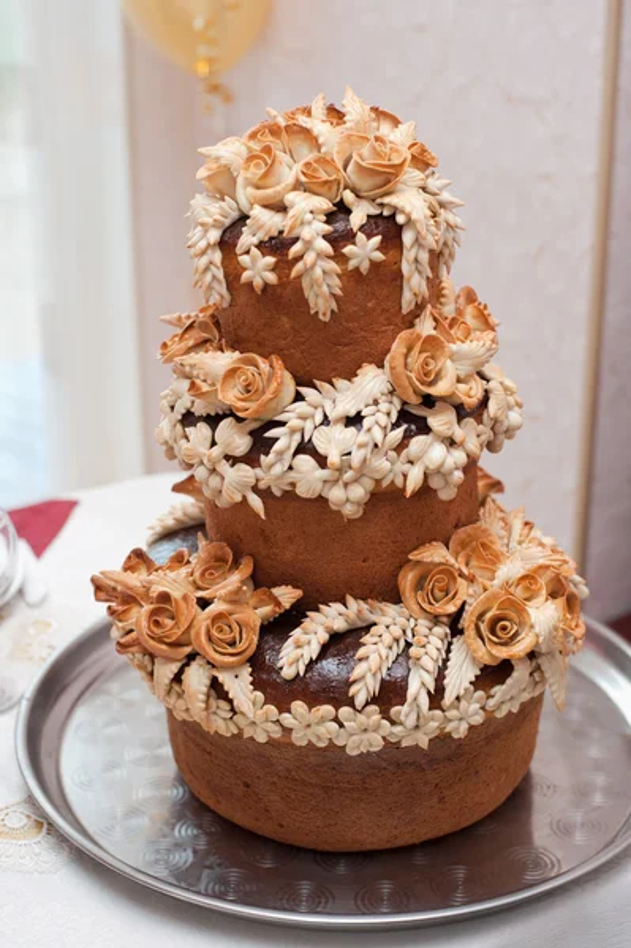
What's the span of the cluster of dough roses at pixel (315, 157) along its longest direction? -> ~15.1 cm
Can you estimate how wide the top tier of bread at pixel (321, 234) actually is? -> ~17.5 cm
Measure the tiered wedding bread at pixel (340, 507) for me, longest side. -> ~50.3 cm
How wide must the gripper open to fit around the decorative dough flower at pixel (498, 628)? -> ~4.7 cm
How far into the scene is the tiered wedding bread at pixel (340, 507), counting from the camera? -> ~107.6 cm
